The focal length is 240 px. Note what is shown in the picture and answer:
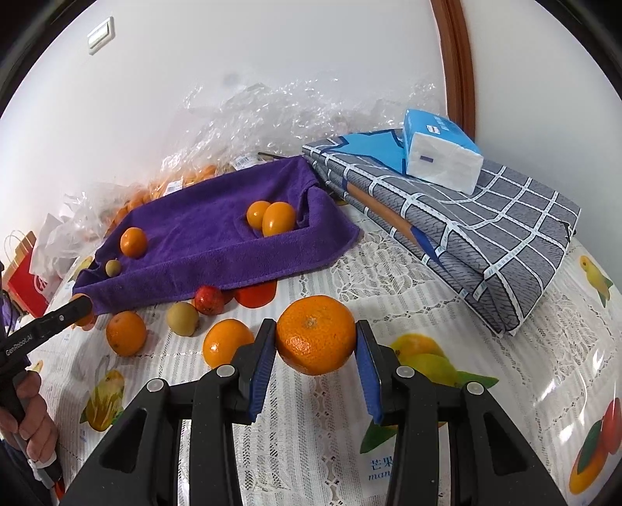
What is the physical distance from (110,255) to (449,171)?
0.47 metres

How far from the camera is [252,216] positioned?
236 mm

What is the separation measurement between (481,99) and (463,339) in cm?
54.1

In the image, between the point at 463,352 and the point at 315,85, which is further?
the point at 315,85

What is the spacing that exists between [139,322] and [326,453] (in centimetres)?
17.7

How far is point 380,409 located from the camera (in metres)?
0.06

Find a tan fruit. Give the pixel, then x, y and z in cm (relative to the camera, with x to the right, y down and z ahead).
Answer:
[182, 318], at (-10.0, 4.1, 15.8)

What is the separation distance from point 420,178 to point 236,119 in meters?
0.37

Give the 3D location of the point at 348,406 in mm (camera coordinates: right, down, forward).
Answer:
(18, 77, 114)

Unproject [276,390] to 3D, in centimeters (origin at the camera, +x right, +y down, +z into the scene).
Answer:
(-2.3, 7.5, 12.7)

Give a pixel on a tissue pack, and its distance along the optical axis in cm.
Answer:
[439,155], 21.3 cm

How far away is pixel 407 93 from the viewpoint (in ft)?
1.33

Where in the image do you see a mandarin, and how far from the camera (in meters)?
(316, 334), 0.099 meters

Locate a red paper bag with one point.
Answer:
(23, 280)

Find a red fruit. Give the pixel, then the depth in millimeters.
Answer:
(208,299), 170 millimeters

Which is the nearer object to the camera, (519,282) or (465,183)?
(519,282)

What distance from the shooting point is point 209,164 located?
40.1cm

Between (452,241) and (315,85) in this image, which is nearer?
(452,241)

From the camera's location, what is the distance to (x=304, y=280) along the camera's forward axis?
0.631ft

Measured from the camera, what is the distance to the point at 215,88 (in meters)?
0.36

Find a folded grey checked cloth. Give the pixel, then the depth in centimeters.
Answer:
(485,233), 15.9 centimeters

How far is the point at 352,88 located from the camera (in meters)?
0.40

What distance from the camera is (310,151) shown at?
291 millimetres
